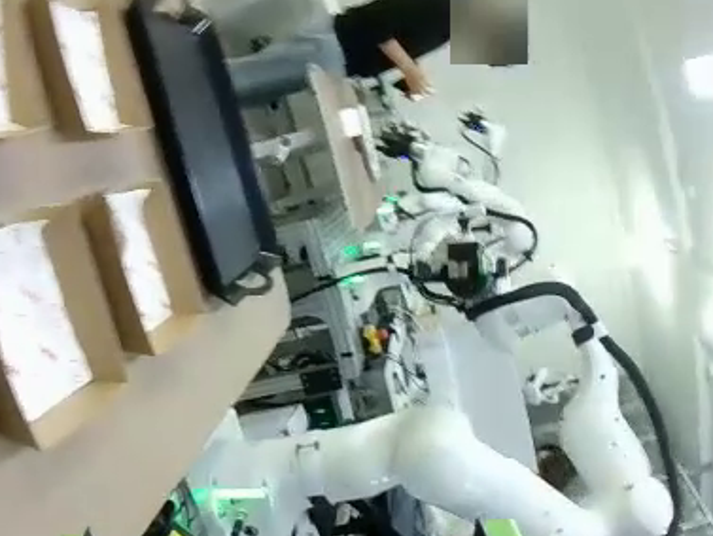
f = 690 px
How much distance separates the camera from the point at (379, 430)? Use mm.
About 964 mm
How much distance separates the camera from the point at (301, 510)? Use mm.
About 989 mm
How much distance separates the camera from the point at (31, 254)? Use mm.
About 451 mm
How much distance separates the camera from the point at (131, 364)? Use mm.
About 559 mm
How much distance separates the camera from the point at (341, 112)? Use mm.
About 2728 mm
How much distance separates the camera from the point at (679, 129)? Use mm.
About 3710 mm
